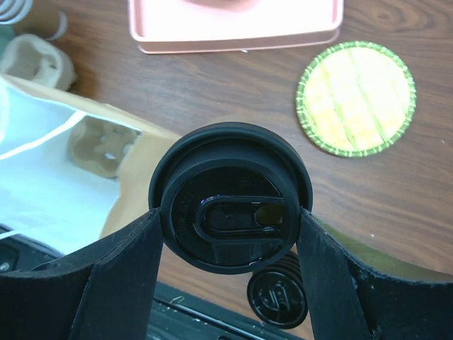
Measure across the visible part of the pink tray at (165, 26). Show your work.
True size ≈ 33.1 cm
Opposite edges: (129, 26), (339, 26)
Apparent size = 339 - 129 = 210 px
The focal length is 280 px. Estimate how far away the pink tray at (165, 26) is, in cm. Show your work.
Distance from the camera = focal length · true size / apparent size = 280 · 33.1 / 210 = 44.1 cm
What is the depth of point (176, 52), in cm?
48.0
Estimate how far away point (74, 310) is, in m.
0.068
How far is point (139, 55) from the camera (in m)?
0.492
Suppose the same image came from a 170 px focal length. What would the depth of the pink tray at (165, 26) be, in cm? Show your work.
Distance from the camera = focal length · true size / apparent size = 170 · 33.1 / 210 = 26.8 cm
